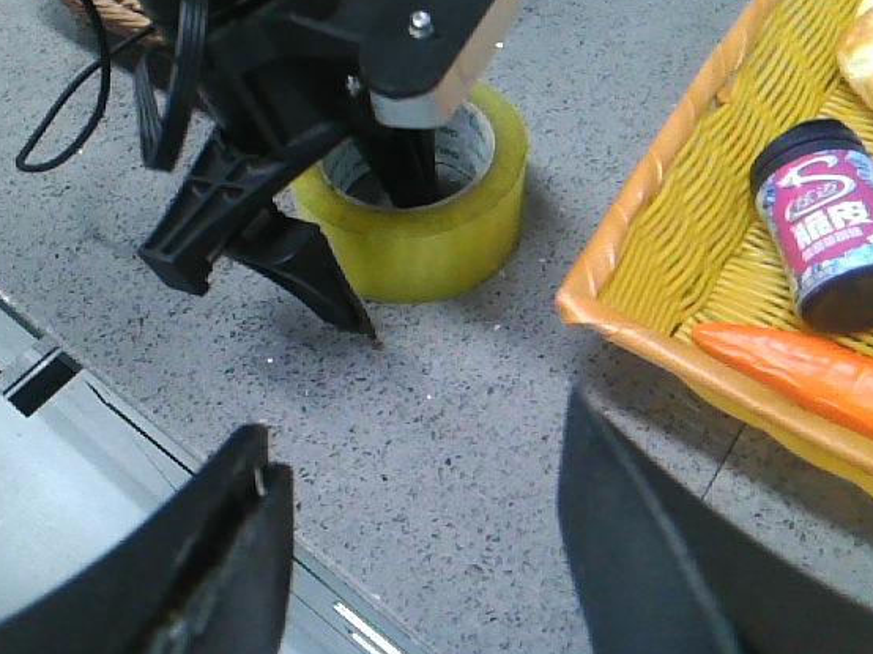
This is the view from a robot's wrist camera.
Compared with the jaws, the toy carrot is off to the right.
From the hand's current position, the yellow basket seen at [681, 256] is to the right.
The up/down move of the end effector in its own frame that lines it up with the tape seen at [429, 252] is 4 cm down.
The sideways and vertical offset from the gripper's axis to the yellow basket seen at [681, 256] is 11 cm right and 4 cm down.
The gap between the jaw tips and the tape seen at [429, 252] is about 22 cm.
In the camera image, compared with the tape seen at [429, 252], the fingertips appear lower.
